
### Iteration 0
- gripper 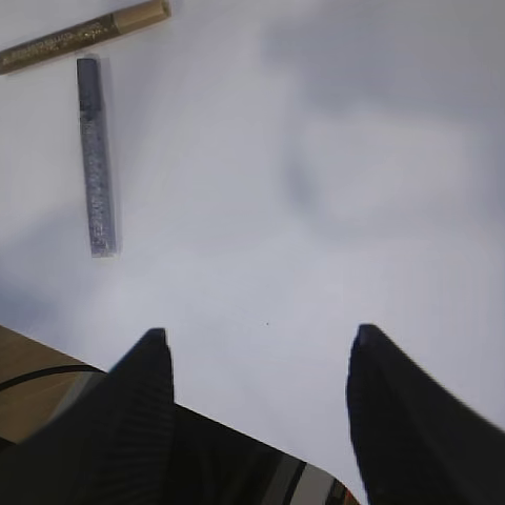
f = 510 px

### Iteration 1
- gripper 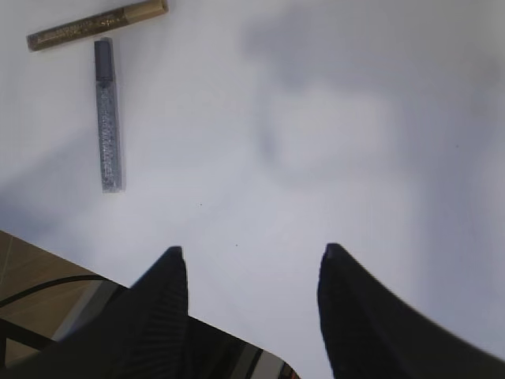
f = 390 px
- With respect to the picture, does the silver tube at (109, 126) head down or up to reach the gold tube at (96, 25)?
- up
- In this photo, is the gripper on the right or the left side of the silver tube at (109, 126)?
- right
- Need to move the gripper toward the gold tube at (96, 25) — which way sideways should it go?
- left
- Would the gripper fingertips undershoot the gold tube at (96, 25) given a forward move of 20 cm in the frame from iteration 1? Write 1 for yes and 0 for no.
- 1
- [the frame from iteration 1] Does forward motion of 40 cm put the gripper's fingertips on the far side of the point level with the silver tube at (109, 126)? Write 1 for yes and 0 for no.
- 1
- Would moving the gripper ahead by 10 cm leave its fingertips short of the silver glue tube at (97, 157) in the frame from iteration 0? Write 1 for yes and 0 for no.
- 1
